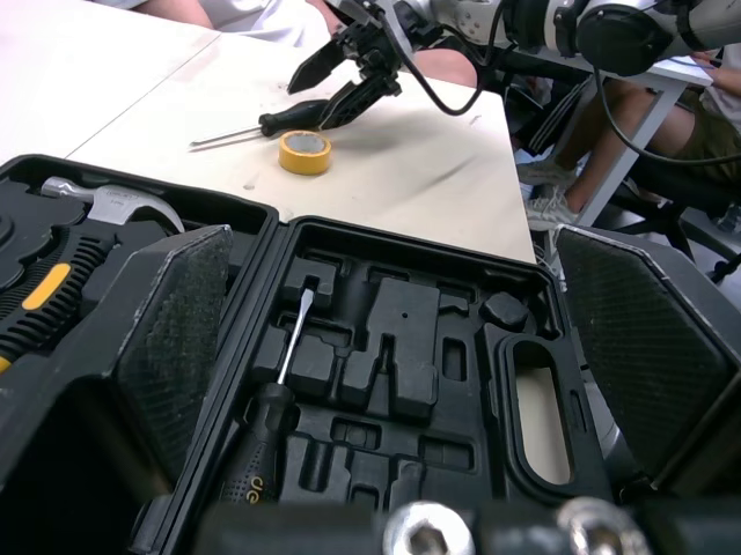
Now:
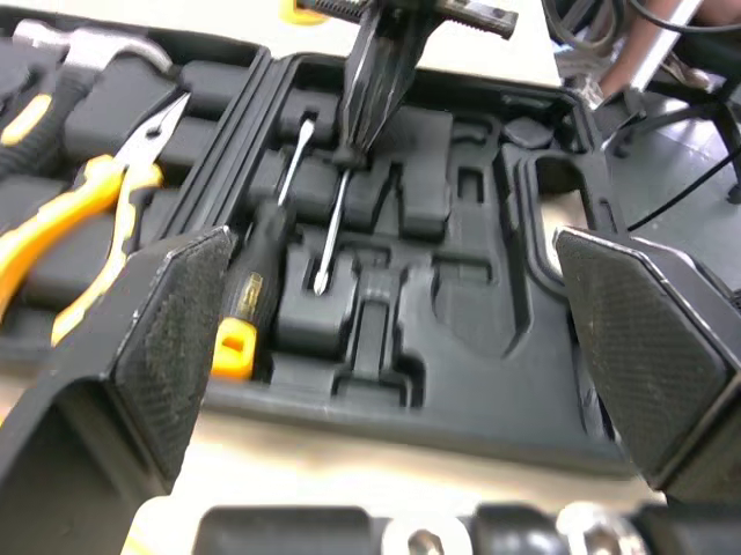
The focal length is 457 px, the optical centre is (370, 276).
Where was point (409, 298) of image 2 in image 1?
[398, 493]
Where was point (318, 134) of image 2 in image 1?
[318, 304]
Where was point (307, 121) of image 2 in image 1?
[307, 291]
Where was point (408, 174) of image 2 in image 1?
[399, 350]
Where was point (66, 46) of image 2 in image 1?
[89, 203]
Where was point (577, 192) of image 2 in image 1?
[549, 370]
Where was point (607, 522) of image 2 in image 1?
on the gripper
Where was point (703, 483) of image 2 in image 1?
on the gripper
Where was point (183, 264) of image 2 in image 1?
on the gripper
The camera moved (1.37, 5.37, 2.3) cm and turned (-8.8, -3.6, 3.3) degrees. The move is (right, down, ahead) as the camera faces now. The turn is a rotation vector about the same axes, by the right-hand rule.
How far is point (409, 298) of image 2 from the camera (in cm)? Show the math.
In image 1: (398, 493)
Lens distortion: small
Corrected for the turn = (398, 493) rotated by (8.8, 3.6, -3.3) degrees = (434, 411)
Parallax in y = 411 - 298 = 113 px
Pixels from centre = 411 - 276 = 135 px
Depth = (focal length * move down - pixels from centre * move ahead) / parallax = (457 * 5.37 - 135 * 2.3) / 113 = (2454.09 - 310.5) / 113 = 2143.59 / 113 = 19.0 cm
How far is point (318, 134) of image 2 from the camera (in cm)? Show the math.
In image 1: (318, 304)
Lens distortion: small
Corrected for the turn = (318, 304) rotated by (8.8, 3.6, -3.3) degrees = (347, 236)
Parallax in y = 236 - 134 = 102 px
Pixels from centre = 236 - 276 = -40 px
Depth = (focal length * move down - pixels from centre * move ahead) / parallax = (457 * 5.37 - (-40) * 2.3) / 102 = (2454.09 - (-92)) / 102 = 2546.09 / 102 = 25.0 cm
